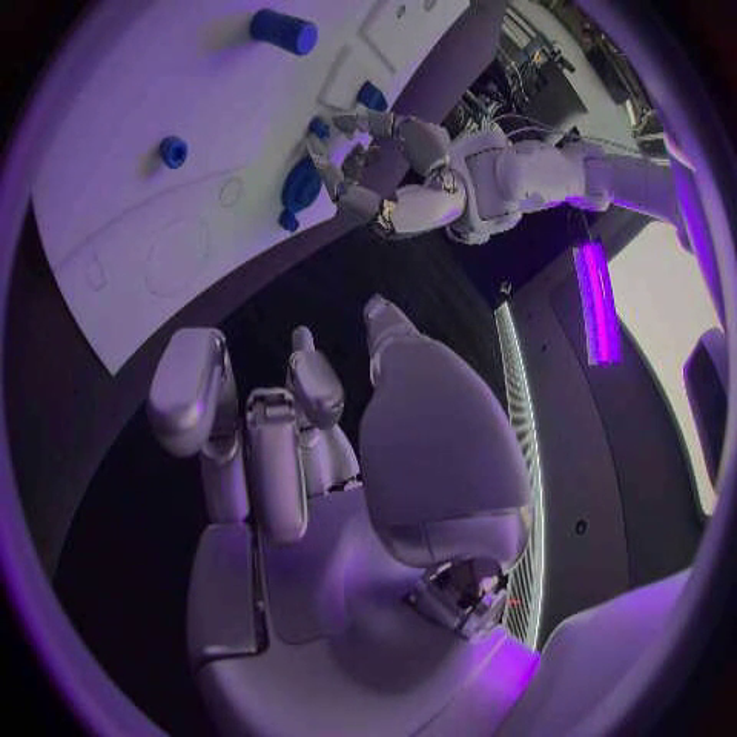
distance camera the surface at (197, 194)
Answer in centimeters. 10.1
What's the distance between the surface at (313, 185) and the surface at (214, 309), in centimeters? 17.9
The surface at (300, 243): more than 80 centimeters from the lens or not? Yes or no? no
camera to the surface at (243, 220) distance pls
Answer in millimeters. 167
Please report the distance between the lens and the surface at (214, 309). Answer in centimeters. 22.9
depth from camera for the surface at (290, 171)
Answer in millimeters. 174
